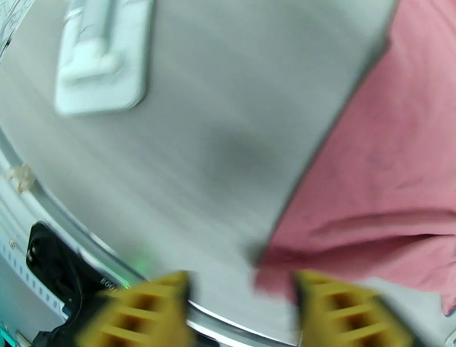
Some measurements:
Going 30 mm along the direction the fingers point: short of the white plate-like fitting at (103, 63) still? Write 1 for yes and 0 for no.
1
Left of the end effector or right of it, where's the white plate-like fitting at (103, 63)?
Left.
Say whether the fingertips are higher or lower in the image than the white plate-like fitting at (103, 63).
Lower.
